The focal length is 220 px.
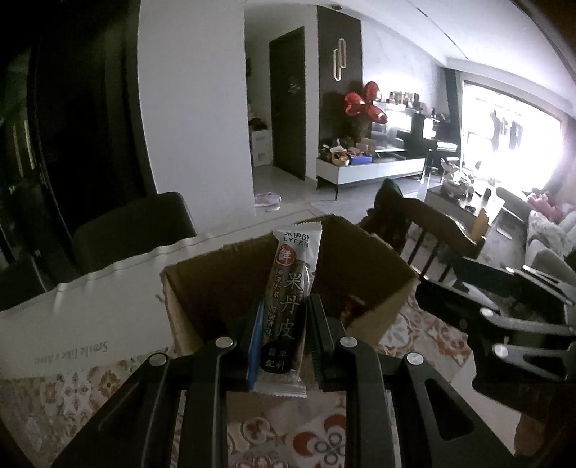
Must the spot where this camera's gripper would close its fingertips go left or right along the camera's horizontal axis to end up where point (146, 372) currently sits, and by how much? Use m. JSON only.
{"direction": "left", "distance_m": 0.051}

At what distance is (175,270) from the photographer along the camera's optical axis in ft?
0.706

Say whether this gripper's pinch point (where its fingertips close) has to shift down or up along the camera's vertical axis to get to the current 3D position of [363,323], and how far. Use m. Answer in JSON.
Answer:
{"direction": "down", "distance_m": 0.031}

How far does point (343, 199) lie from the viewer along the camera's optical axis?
237.1 cm

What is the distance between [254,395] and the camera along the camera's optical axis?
0.237m

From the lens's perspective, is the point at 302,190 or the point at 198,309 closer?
the point at 198,309

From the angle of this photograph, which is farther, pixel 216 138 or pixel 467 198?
pixel 467 198

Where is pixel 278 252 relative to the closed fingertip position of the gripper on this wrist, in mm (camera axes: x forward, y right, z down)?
(3, -4, -30)

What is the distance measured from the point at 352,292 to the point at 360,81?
2794 millimetres

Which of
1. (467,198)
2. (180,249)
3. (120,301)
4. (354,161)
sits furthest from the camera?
(354,161)

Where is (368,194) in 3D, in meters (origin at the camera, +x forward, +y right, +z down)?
(2.487, 1.005, -0.610)

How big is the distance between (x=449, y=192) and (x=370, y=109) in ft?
4.150

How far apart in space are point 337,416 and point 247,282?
0.212 meters

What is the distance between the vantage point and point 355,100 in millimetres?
2023

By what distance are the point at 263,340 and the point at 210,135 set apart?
1.247 m

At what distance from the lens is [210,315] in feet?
0.904

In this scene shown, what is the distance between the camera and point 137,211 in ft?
1.582

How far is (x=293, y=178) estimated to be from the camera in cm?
295.4

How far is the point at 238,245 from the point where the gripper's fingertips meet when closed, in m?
0.129

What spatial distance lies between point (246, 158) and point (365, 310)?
3.975ft

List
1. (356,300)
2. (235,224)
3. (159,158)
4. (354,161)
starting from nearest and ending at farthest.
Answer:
(356,300)
(235,224)
(159,158)
(354,161)

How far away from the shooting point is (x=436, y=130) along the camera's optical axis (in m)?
2.792

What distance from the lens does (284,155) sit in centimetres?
306.0

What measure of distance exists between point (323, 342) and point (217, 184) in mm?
1321

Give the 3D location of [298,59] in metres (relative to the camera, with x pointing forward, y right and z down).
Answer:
(1.979, 0.165, -2.232)

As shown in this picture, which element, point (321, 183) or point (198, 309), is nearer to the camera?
point (198, 309)

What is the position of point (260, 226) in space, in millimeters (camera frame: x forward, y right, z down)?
(566, -63, -48)
